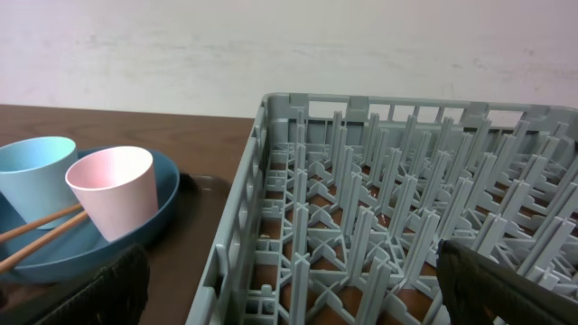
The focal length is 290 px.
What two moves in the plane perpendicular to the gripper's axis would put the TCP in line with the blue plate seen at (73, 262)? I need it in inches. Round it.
Left: 7 in, then down: 4 in.

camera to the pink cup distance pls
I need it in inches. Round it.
Approximately 12 in.

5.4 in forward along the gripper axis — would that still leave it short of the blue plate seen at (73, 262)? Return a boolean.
False

